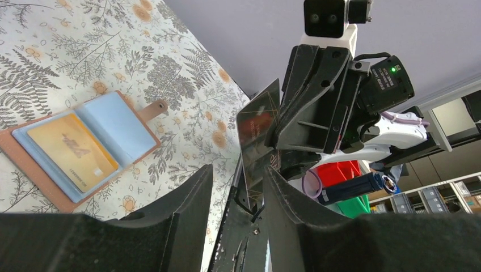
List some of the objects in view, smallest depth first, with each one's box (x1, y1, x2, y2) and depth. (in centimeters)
1. yellow card: [27, 114, 119, 193], 27.4 cm
2. dark blue bottle: [318, 173, 392, 205], 70.4 cm
3. green plastic bin: [337, 195, 370, 218], 85.2 cm

